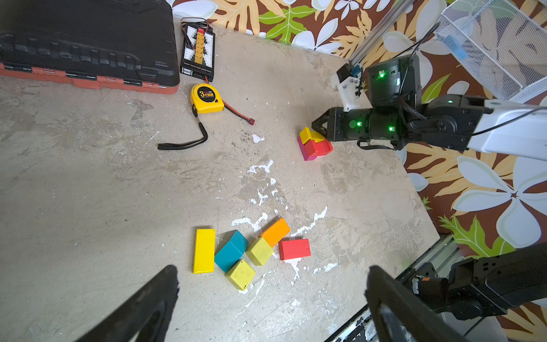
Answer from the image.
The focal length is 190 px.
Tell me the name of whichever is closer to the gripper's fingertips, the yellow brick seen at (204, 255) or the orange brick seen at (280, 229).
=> yellow brick
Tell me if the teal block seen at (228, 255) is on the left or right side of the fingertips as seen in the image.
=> left
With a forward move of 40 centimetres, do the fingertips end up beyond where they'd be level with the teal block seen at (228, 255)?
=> Yep
